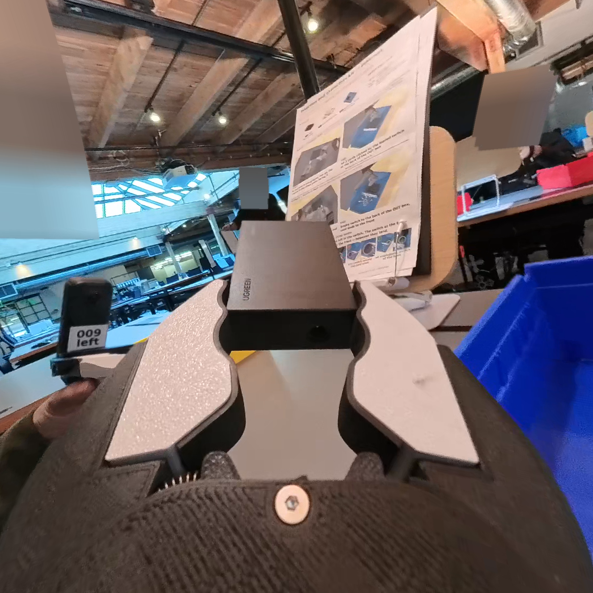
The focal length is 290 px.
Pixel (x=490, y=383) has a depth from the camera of 0.21m.
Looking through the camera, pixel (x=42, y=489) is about 0.05m away.
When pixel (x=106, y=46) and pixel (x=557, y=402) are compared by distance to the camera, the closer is pixel (x=557, y=402).
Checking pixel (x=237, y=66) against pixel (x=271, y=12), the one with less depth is pixel (x=271, y=12).
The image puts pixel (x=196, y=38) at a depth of 2.88m.
